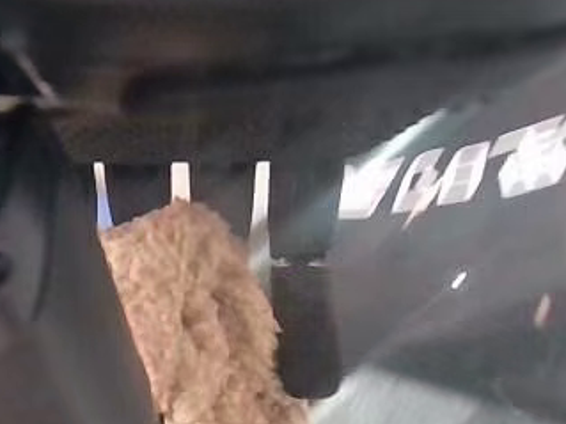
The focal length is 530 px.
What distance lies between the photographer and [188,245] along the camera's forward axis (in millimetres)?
102

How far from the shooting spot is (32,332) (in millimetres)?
60

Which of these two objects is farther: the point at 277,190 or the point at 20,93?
the point at 277,190

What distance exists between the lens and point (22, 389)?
0.062 m

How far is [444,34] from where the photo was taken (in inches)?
2.53

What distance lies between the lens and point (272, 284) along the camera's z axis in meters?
0.112

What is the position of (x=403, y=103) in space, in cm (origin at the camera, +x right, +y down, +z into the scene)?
(1.3, -1.2, 7.0)

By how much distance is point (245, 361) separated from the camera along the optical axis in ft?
0.349

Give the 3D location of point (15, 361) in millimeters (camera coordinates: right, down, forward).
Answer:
(-33, 18, 60)

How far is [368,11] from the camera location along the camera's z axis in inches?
2.40

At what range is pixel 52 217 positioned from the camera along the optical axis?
61 millimetres

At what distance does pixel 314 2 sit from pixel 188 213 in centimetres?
5.4

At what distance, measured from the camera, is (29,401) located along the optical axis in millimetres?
63

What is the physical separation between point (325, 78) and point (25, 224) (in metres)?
0.038

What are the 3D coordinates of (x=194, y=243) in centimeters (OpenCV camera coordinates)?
(-1.7, 0.6, 10.3)

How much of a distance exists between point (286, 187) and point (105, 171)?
0.115ft

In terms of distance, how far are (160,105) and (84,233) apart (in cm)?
1.8

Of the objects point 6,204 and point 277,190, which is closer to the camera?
point 6,204

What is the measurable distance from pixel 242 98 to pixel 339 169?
0.041 meters
